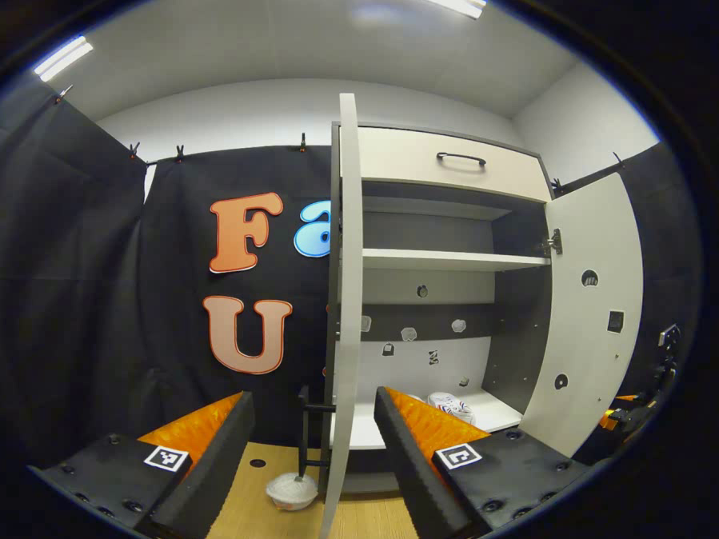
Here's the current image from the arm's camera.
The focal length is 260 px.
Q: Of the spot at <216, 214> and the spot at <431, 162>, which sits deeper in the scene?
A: the spot at <216, 214>
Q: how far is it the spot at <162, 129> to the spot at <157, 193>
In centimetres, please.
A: 55.4 centimeters
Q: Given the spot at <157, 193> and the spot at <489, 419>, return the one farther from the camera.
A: the spot at <157, 193>
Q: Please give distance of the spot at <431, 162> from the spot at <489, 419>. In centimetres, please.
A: 72.8 centimeters
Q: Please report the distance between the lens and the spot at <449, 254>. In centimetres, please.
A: 44.6 centimeters
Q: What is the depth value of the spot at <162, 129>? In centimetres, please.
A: 87.5 centimeters
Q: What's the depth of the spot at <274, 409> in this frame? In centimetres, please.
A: 78.7 centimeters
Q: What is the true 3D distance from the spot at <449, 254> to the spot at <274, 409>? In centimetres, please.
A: 85.2 centimeters
